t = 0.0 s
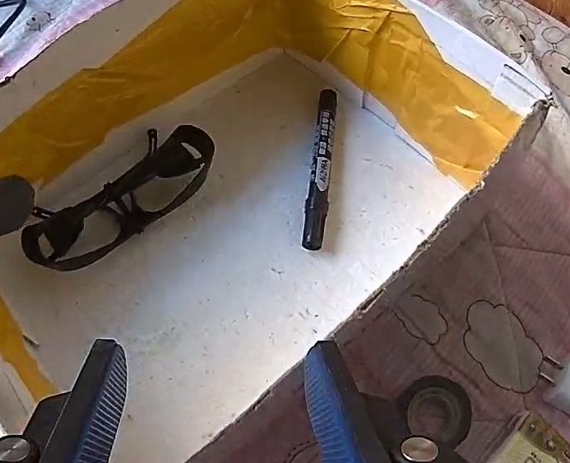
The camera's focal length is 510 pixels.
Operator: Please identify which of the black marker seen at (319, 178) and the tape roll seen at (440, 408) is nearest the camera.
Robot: tape roll
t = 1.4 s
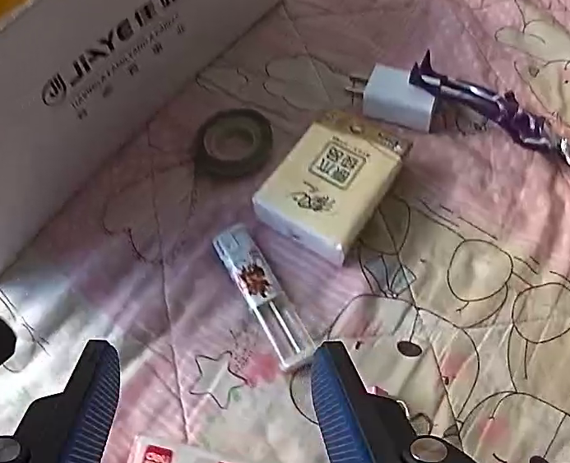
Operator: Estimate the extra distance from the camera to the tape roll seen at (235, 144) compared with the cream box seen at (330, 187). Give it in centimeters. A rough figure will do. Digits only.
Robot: 5
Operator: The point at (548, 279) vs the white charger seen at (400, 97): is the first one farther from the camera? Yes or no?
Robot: No
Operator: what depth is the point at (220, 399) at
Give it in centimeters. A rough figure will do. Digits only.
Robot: 23
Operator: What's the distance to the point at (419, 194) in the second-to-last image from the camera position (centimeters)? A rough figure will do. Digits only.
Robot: 35
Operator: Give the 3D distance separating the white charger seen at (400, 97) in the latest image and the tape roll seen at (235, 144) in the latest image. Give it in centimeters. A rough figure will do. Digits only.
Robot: 10
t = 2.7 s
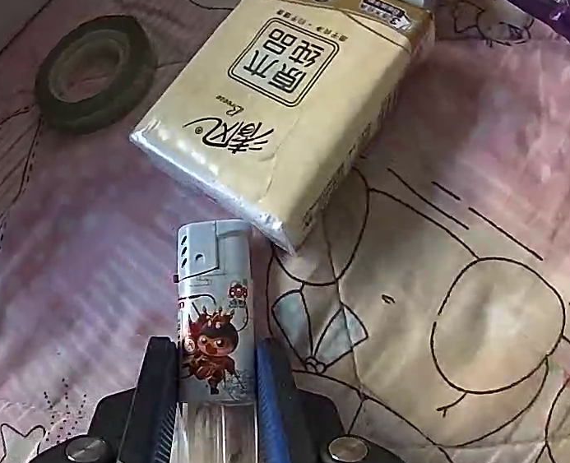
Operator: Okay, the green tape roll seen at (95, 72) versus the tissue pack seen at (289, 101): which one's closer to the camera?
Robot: tissue pack
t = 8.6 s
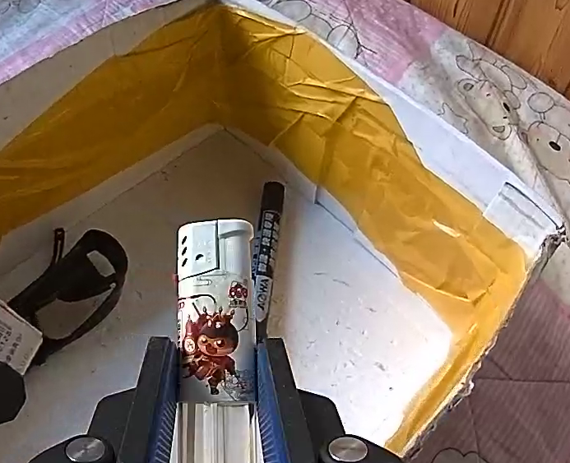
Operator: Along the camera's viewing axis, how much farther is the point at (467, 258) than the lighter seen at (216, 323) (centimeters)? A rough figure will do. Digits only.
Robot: 13
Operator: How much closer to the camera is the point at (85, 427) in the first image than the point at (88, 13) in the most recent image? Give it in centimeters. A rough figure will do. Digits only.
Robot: 34
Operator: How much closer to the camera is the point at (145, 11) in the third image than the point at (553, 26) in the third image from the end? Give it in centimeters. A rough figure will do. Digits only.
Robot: 14
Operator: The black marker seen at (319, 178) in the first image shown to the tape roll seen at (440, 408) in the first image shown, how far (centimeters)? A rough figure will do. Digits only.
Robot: 17
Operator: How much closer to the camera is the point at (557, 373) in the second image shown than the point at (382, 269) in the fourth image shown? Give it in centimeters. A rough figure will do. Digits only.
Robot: 10
